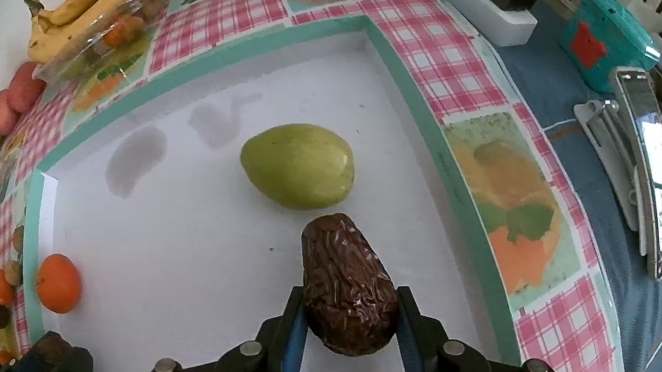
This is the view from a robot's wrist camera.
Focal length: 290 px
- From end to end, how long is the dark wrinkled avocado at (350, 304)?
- 5.4 centimetres
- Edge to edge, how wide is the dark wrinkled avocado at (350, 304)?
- 3.2 centimetres
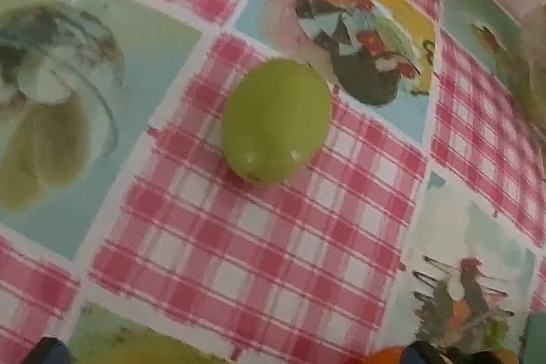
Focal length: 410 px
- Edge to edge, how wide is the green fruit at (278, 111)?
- 3.8 centimetres
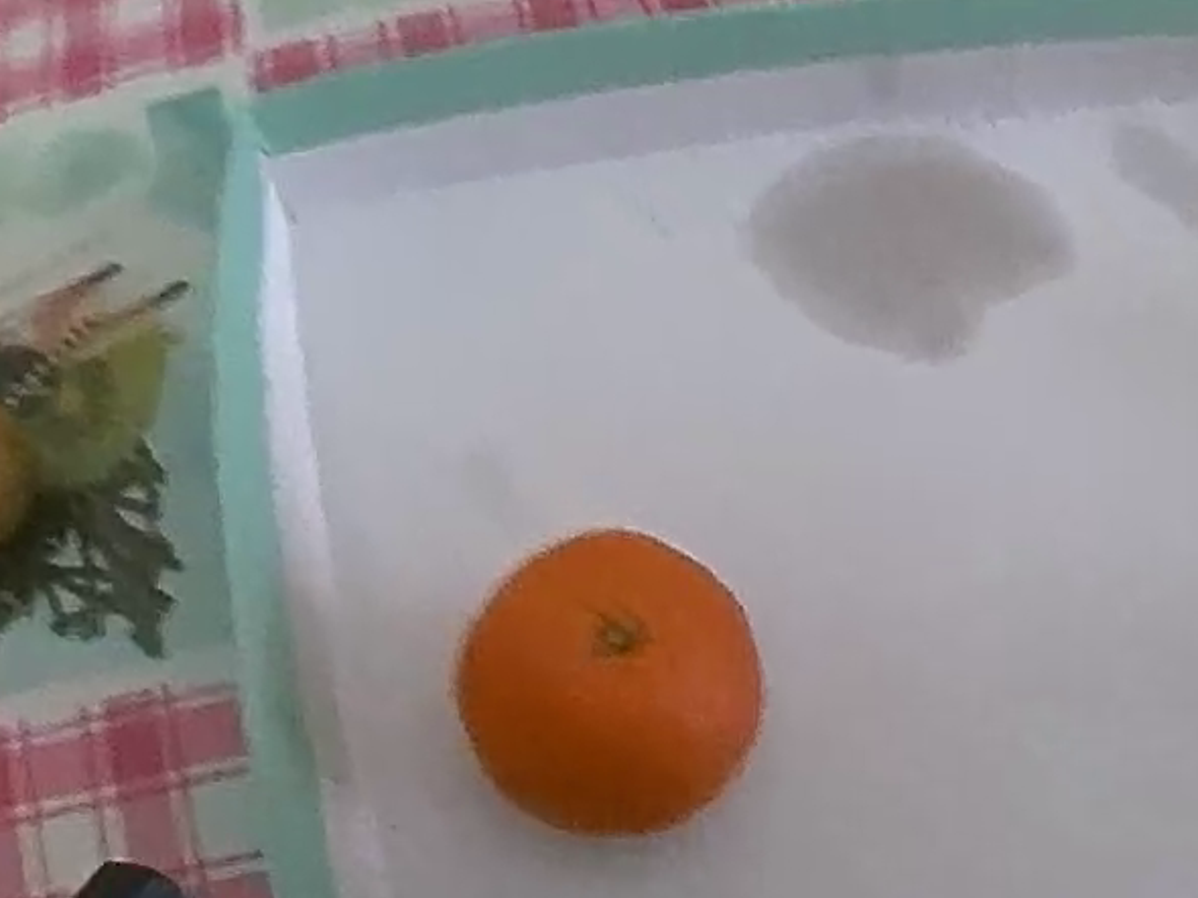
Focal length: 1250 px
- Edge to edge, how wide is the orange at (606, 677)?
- 3.7 centimetres
